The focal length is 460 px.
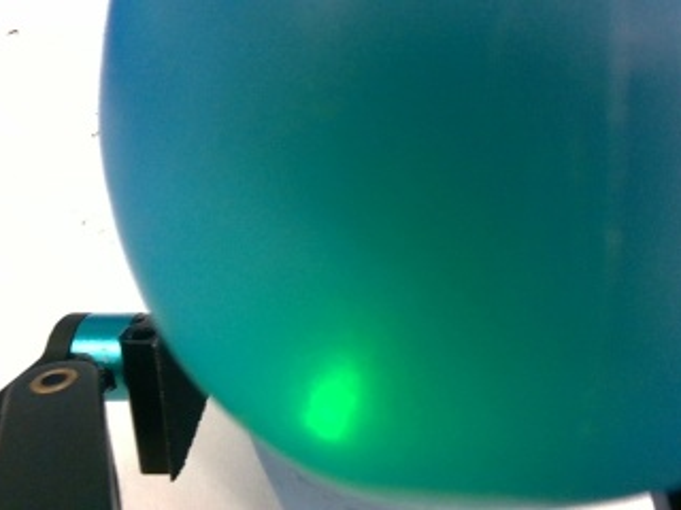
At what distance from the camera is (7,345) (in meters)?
0.180

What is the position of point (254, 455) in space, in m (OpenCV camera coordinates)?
(-0.031, 0.073, 0.165)

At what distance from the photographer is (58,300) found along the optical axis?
7.56 inches

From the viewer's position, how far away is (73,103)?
0.852 ft

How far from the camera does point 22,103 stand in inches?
10.16

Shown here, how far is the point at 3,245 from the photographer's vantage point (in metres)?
0.205

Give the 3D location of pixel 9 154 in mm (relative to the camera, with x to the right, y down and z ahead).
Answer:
(-178, -55, 236)

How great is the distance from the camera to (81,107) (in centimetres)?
25.8

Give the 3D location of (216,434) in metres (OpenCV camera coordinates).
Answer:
(-0.046, 0.067, 0.168)

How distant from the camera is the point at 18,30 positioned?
297 millimetres

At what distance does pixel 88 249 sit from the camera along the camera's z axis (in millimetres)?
207

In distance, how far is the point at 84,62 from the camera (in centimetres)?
28.1
